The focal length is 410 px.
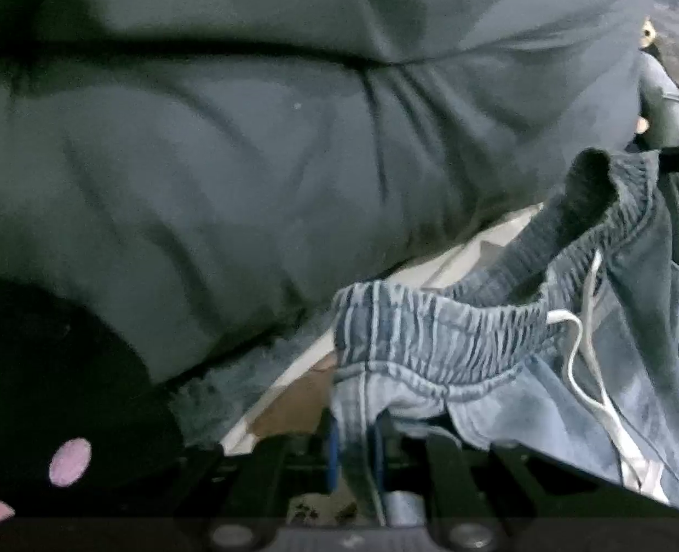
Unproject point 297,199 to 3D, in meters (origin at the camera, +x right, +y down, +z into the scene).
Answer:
(-0.023, -0.042, 0.219)

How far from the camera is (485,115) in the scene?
28.6 centimetres

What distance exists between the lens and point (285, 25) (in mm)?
161

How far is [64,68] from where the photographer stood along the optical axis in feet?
0.39

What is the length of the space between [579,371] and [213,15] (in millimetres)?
248

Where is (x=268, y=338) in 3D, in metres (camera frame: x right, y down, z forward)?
(-0.055, 0.048, 0.308)

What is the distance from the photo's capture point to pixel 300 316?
0.33 metres

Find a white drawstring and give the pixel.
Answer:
[583,351]

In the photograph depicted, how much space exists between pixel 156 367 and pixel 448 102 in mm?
253

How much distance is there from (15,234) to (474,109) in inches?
11.59

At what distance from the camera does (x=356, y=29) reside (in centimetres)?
18.6

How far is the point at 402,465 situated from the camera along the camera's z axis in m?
0.09

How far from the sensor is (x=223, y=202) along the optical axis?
186mm

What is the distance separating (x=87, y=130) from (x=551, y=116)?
37.7 centimetres

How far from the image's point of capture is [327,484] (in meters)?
0.09

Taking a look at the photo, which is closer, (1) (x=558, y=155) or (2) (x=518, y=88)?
(2) (x=518, y=88)

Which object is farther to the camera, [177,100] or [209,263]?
[209,263]

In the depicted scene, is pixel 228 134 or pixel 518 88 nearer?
pixel 228 134
